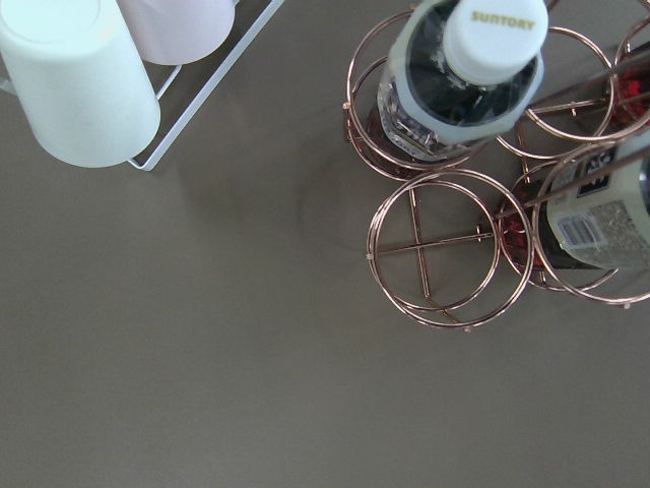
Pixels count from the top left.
* **the tea at [461, 86] range from camera (inches):** 6.5
* **the point at [199, 319] range from camera (inches):** 14.8
* **closer one (the point at [328, 168], the point at [483, 124]):** point at [483, 124]
* **sensor-to-point at [220, 345] distance (inches):** 14.7
* **true distance the point at [220, 345] to the tea at [461, 86] (inches):** 11.0
* **the point at [123, 251] depth from viewpoint (inches):** 14.8
* **sensor-to-point at [386, 382] distance (inches):** 14.5
